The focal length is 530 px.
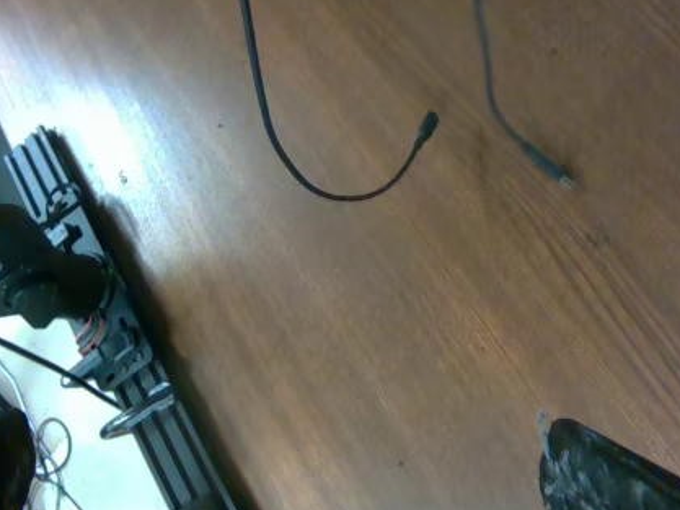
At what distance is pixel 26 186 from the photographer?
546mm

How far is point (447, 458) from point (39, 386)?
4.932 feet

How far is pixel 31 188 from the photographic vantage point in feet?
1.781

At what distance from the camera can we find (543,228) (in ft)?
1.411

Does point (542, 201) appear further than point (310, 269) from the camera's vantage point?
No

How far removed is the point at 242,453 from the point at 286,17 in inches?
16.39

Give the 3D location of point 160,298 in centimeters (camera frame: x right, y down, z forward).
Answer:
(-17.7, 4.3, 50.9)

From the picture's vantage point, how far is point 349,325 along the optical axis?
45.9cm

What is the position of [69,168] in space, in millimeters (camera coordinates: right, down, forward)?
(-300, -96, 559)

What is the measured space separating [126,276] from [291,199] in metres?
0.190

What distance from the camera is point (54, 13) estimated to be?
1.955 ft

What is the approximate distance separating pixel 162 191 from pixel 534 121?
35.0 centimetres

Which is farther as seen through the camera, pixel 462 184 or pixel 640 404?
pixel 462 184

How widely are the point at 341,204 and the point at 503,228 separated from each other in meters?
0.136

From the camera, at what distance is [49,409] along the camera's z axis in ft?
4.948

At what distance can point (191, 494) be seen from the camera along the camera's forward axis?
1.494ft

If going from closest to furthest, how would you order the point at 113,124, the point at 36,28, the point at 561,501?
the point at 561,501 → the point at 113,124 → the point at 36,28

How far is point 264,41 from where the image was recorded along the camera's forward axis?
51.6 centimetres

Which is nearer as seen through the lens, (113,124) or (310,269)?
(310,269)

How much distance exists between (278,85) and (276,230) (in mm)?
143

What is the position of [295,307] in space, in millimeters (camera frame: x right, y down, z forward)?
(-40, 46, 473)

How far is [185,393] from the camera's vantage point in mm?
489

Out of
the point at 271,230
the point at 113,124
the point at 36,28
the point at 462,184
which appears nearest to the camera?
the point at 462,184
